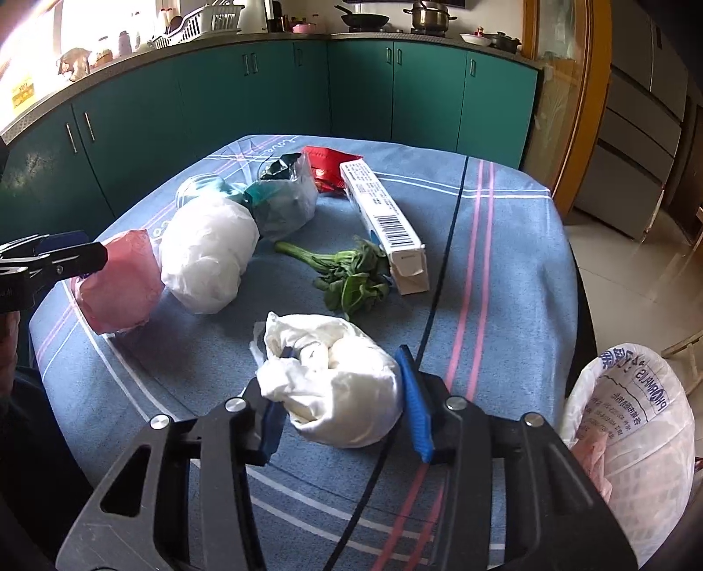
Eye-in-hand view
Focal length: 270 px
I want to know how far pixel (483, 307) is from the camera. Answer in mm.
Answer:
About 169 mm from the camera.
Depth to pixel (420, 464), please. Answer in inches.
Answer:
I'd estimate 4.2 in.
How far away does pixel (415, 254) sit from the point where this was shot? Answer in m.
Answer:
The depth is 0.150 m.
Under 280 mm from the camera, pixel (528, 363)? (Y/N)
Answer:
Y
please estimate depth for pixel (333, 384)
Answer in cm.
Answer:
About 8.2 cm.
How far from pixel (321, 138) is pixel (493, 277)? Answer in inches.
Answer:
Just about 14.1 in.
